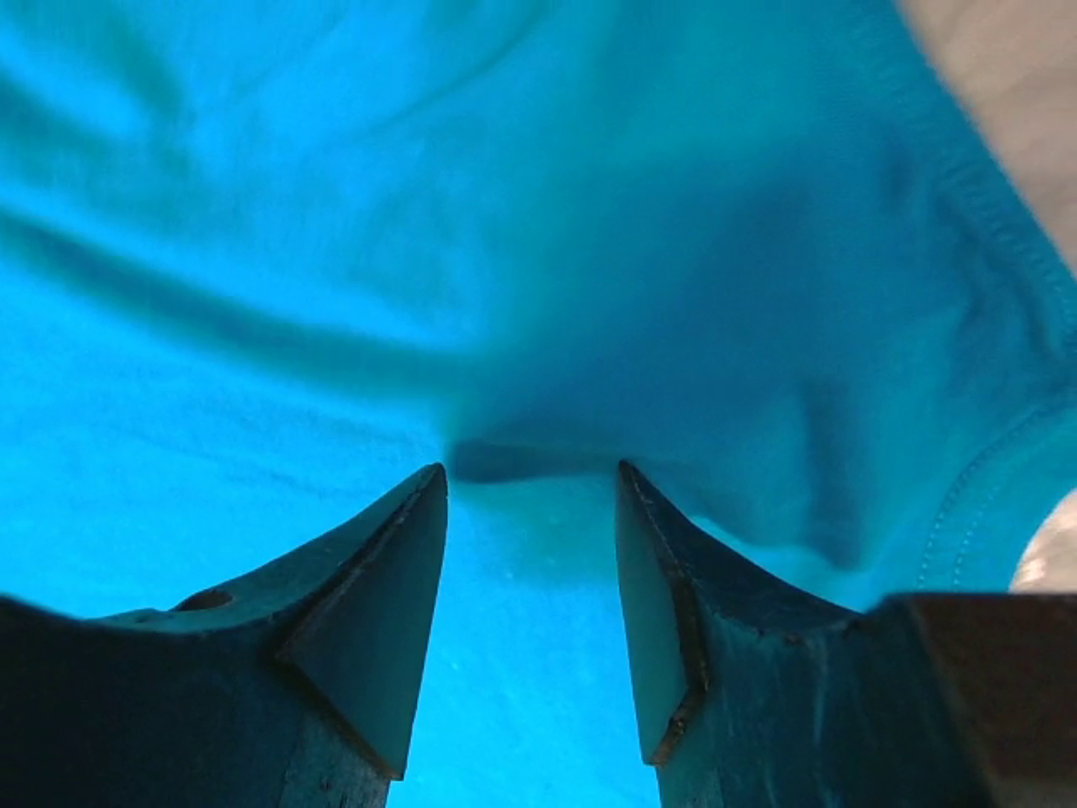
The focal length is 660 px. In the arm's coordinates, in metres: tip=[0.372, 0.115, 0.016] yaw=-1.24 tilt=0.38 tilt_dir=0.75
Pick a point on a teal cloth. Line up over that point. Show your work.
Teal cloth: at (330, 244)
Where the gripper would land: (530, 476)
Gap right in the image: about -0.038 m
Gap up in the image: about 0.053 m
Image right, in the arm's axes = (cos(yaw), sin(yaw)) = (cos(-1.24), sin(-1.24)) = (0.325, -0.946)
Image up, in the arm's axes = (-sin(yaw), cos(yaw)) = (0.946, 0.325)
Move = gap right * image right + gap up * image up = -0.038 * (0.325, -0.946) + 0.053 * (0.946, 0.325) = (0.038, 0.053) m
New position = tip + move = (0.372, 0.115) + (0.038, 0.053) = (0.410, 0.168) m
Length of the move = sqrt(0.038^2 + 0.053^2) = 0.065 m
Lined up to begin with (within 0.02 m)? 0.065 >= 0.02, so no
